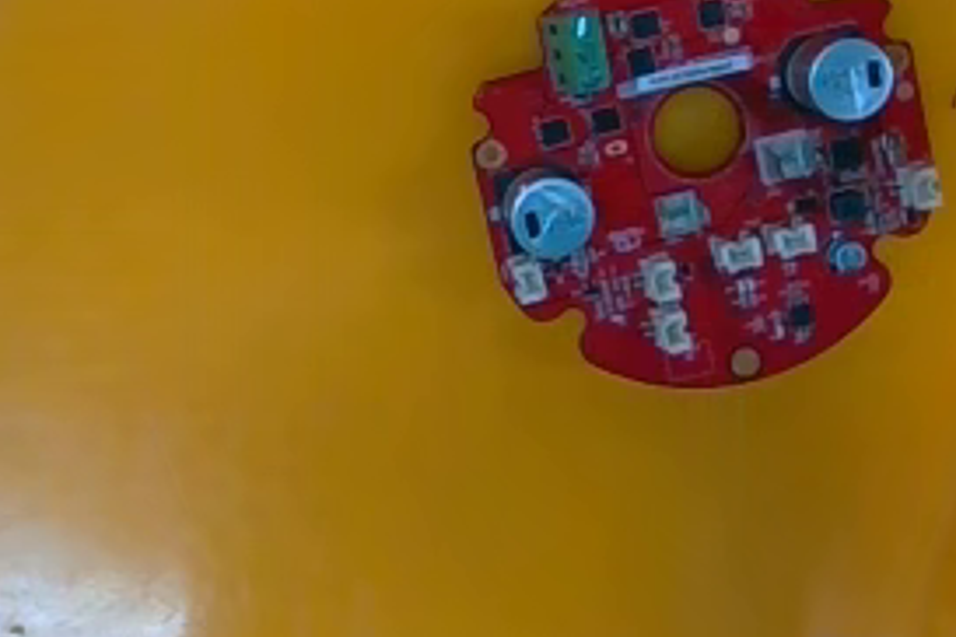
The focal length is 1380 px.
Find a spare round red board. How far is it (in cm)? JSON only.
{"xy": [705, 166], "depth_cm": 28.4}
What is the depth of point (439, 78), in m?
0.285
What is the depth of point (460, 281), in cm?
29.7
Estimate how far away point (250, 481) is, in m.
0.313
